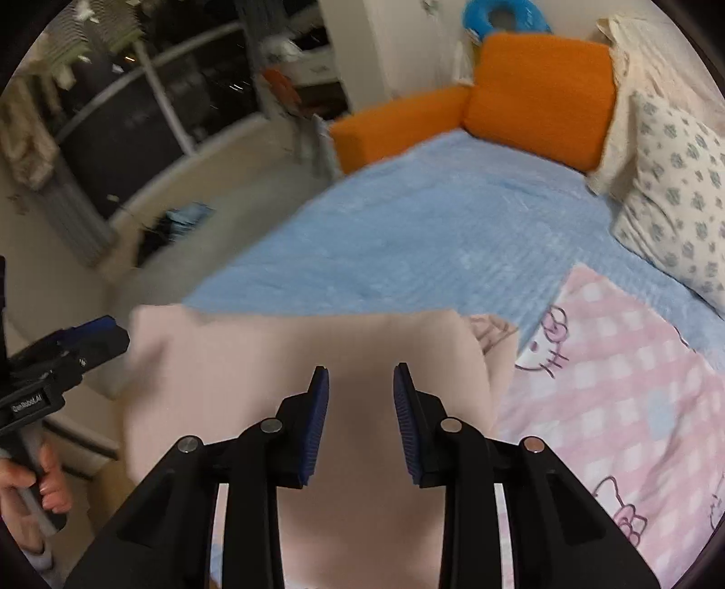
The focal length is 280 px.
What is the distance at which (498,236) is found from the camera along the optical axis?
1.435ft

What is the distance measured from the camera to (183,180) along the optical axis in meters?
1.721

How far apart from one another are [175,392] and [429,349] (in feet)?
0.626

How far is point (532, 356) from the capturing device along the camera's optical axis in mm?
306

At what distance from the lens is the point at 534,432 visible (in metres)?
0.253

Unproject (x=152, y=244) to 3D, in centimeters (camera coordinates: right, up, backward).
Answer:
(-163.3, 42.8, -169.6)

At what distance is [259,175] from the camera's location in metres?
2.037

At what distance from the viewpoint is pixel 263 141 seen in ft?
6.454

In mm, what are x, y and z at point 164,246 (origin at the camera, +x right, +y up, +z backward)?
(-1534, 410, -1750)

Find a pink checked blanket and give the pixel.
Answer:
[612, 385]

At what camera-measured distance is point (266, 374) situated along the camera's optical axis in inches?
6.42

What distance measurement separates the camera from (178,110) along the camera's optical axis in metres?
1.473

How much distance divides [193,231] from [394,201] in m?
1.831

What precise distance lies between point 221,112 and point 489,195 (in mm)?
2317

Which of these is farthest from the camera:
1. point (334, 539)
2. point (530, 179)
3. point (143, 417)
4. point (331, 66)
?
point (331, 66)

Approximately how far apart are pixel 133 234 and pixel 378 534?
8.141ft

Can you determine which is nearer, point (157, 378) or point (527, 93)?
point (157, 378)

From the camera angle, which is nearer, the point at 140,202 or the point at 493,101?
the point at 493,101
